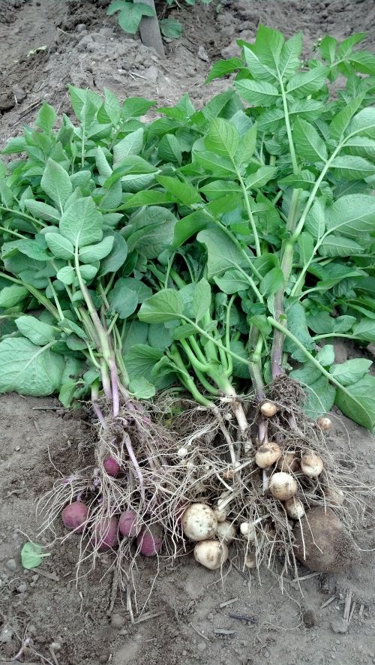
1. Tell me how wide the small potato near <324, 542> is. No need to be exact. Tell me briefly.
Close to 8cm.
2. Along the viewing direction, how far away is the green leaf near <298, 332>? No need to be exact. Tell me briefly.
It's roughly 112cm from the lens.
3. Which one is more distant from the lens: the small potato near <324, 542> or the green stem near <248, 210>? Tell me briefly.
The green stem is farther.
